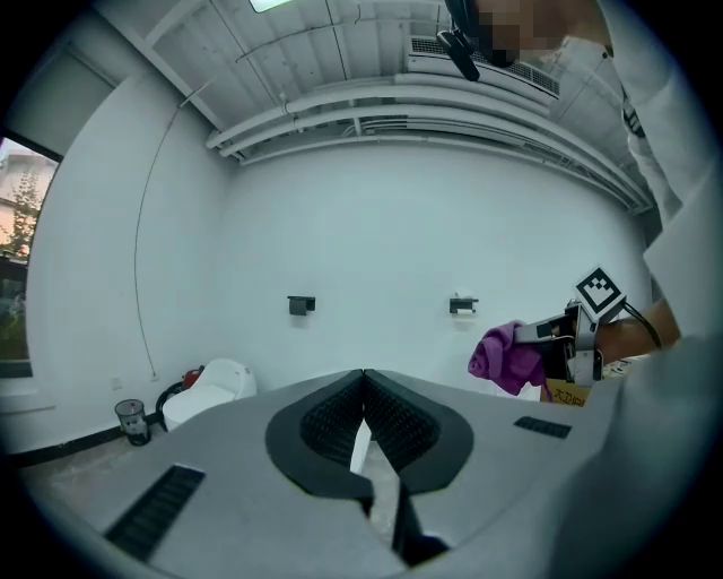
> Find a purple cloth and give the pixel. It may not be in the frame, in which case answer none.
column 507, row 355
